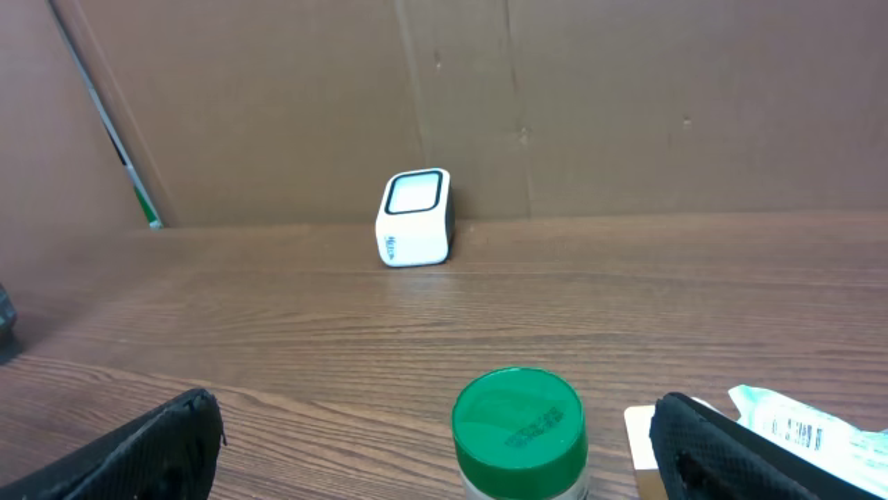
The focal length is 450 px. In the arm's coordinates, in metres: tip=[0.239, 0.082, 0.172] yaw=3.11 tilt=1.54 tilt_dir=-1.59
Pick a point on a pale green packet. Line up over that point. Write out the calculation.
Pale green packet: pixel (847, 450)
Where the gripper would land: below the picture
Offset right in the picture ≈ 0.166 m
Offset up in the picture ≈ 0.075 m
Picture right, in the arm's axes = (cos(yaw), sin(yaw)) = (cos(3.11), sin(3.11)) = (-1.000, 0.032)
Picture up, in the arm's axes = (-sin(yaw), cos(yaw)) = (-0.032, -1.000)
Move = offset right · picture right + offset up · picture up = 0.166 · (-1.000, 0.032) + 0.075 · (-0.032, -1.000) = (-0.168, -0.070) m
New position = tip + move = (0.239, 0.082) + (-0.168, -0.070) = (0.071, 0.012) m
Distance to move = √((-0.168)² + (-0.070)²) = 0.182 m
Lined up already (within 0.02 m)? 0.182 ≥ 0.02, so no
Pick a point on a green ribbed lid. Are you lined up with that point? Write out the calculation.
Green ribbed lid: pixel (519, 421)
Where the gripper would land: below the picture
Offset right in the picture ≈ 0.019 m
Offset up in the picture ≈ 0.088 m
Picture right, in the arm's axes = (cos(yaw), sin(yaw)) = (cos(3.11), sin(3.11)) = (-1.000, 0.032)
Picture up, in the arm's axes = (-sin(yaw), cos(yaw)) = (-0.032, -1.000)
Move = offset right · picture right + offset up · picture up = 0.019 · (-1.000, 0.032) + 0.088 · (-0.032, -1.000) = (-0.022, -0.087) m
New position = tip + move = (0.239, 0.082) + (-0.022, -0.087) = (0.217, -0.005) m
Distance to move = √((-0.022)² + (-0.087)²) = 0.090 m
Lined up (within 0.02 m)? 0.090 ≥ 0.02, so no
